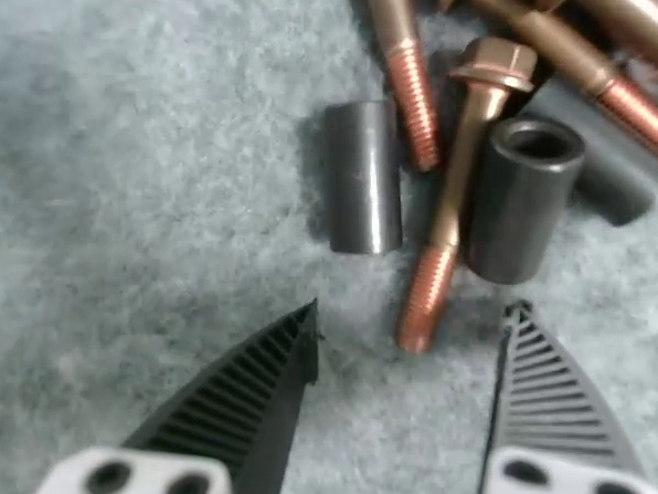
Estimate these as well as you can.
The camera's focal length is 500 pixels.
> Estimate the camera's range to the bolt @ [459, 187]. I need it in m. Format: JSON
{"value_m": 0.11}
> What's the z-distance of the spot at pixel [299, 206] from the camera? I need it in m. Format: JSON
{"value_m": 0.13}
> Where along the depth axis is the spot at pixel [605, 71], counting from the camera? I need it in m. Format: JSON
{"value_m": 0.10}
